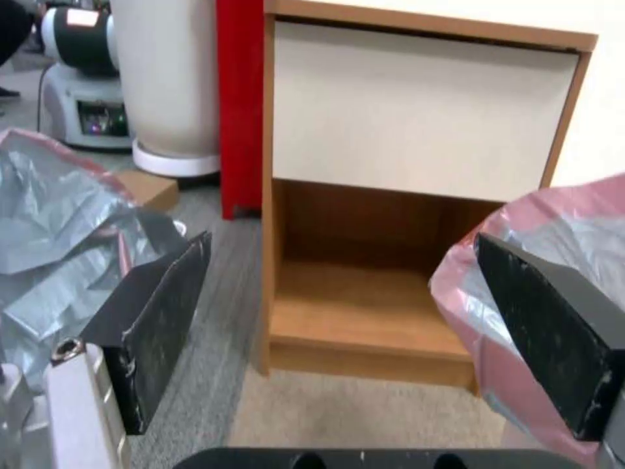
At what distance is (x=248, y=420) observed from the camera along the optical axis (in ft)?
1.635

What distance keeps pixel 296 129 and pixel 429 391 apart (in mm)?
410

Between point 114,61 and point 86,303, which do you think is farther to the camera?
point 114,61

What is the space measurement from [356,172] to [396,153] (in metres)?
0.056

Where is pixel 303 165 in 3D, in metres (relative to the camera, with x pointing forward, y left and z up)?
(0.427, 0.014, 0.070)

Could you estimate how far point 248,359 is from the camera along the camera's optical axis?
587 mm

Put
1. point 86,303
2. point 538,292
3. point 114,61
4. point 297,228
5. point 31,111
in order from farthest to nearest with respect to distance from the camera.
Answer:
point 31,111
point 114,61
point 297,228
point 86,303
point 538,292

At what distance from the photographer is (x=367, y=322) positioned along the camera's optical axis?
579 millimetres

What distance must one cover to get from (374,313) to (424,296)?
0.125 meters

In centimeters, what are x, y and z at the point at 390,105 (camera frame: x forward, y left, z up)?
(39.7, -9.6, 12.1)

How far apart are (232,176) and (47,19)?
83.0cm

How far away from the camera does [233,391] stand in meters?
0.536

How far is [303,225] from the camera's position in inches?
31.38

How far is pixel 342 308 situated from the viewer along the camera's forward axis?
601 mm

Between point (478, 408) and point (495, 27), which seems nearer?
point (495, 27)

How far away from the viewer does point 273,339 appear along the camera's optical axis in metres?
0.538

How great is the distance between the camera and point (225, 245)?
2.850 ft

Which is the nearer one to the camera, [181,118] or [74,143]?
[181,118]

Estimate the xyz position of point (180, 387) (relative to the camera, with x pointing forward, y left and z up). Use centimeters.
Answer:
(53.2, 22.2, -19.1)

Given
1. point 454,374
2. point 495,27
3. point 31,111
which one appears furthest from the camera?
point 31,111

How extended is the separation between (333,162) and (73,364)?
37.9 centimetres

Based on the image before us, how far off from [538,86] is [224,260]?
68.6 cm

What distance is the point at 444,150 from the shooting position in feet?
1.362
